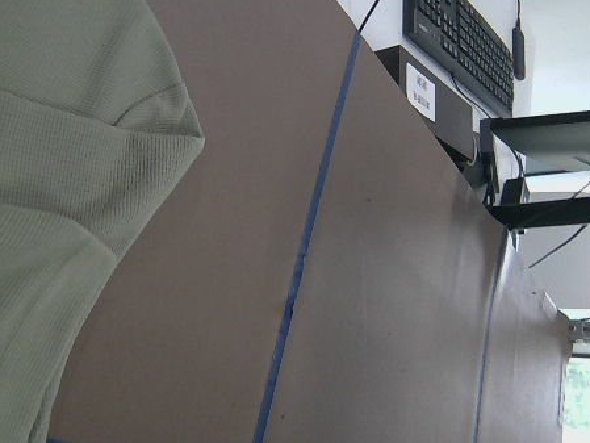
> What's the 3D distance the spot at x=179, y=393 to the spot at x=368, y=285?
~23.8 cm
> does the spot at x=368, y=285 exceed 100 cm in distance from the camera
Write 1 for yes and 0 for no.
0
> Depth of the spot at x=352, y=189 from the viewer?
~53.6 cm
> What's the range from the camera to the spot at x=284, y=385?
~43.7 cm
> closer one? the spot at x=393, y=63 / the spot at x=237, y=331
the spot at x=237, y=331
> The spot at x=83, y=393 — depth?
~30.1 cm
